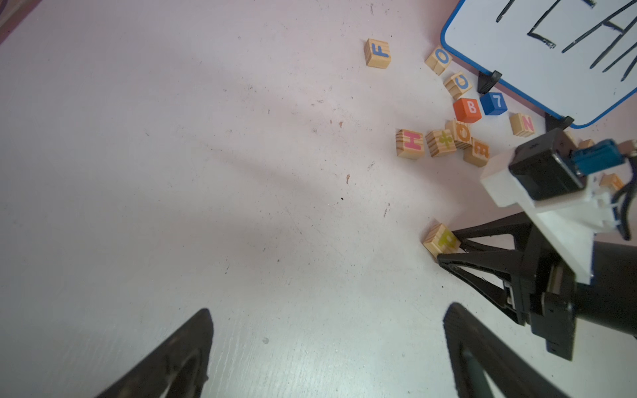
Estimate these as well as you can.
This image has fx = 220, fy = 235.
Question: If the blue cube near x=494, y=105 is handed over to where the block near x=377, y=48 sits, which way does it travel in the image, right or left?
Answer: left

Question: To centre the blue cube near x=494, y=105 in the shot, which way should the camera pan, left or right?
Answer: right

